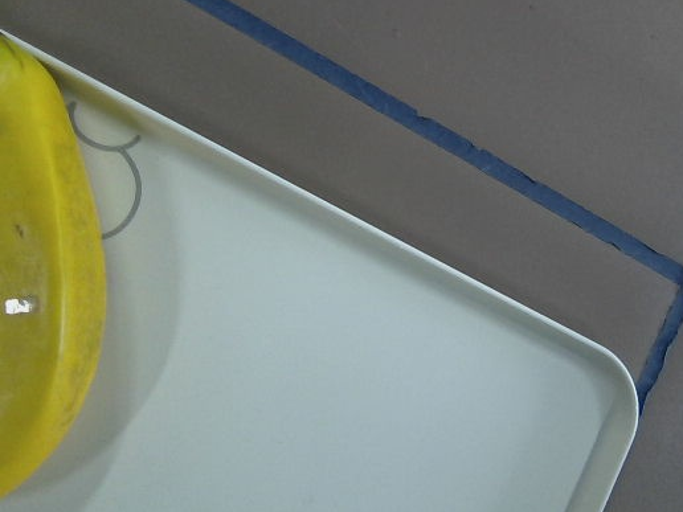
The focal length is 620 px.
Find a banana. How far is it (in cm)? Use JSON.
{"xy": [50, 249], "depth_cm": 22.7}
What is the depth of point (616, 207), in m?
0.315
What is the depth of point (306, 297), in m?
0.279
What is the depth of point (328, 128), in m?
0.287
